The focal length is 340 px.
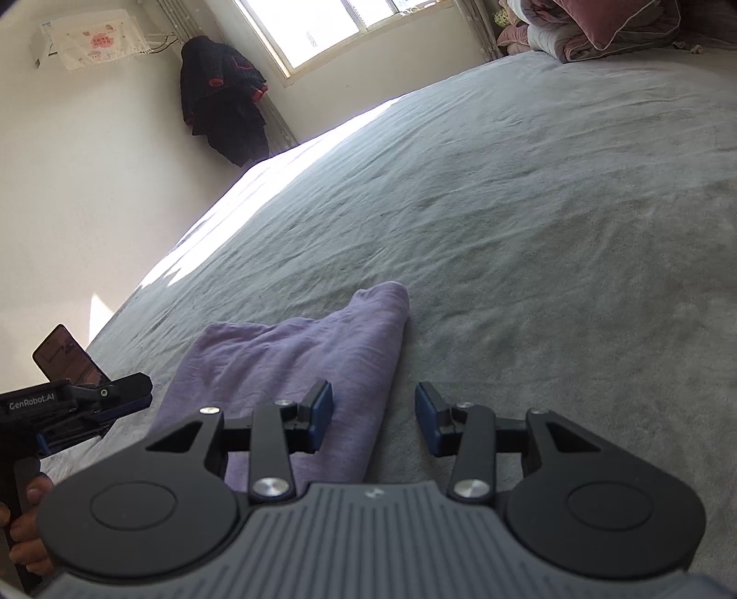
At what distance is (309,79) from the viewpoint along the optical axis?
2.163 metres

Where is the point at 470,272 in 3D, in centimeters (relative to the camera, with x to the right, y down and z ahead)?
(6.7, -2.3, 22.6)

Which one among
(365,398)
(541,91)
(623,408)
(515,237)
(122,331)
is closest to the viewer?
(623,408)

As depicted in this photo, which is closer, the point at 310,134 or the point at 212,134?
the point at 212,134

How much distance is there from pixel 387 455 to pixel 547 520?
116mm

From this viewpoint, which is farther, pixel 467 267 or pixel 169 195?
pixel 169 195

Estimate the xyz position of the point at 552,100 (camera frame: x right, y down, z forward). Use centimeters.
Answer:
(29.0, -33.2, 42.4)

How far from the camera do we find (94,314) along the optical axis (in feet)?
4.272

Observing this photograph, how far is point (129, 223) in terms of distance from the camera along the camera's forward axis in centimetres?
156.4

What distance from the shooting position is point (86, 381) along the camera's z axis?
35.5cm

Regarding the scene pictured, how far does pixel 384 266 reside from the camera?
0.288 metres

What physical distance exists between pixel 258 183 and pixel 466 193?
1.058 meters

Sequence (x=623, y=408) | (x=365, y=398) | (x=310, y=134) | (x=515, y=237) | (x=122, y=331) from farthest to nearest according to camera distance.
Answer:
(x=310, y=134) > (x=122, y=331) > (x=515, y=237) > (x=365, y=398) > (x=623, y=408)

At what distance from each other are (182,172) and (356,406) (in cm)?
239.0

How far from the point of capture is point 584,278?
170 millimetres

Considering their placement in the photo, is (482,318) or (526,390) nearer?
(526,390)

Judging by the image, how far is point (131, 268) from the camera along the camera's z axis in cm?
154.1

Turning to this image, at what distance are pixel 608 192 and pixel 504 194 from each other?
9.7 centimetres

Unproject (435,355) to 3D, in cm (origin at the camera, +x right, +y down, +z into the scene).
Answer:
(3.5, 2.7, 18.7)

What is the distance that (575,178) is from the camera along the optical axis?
24.4 centimetres

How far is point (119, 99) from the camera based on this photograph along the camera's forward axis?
1498 mm

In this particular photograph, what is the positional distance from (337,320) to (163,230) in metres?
2.028

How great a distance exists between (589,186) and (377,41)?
2.467m
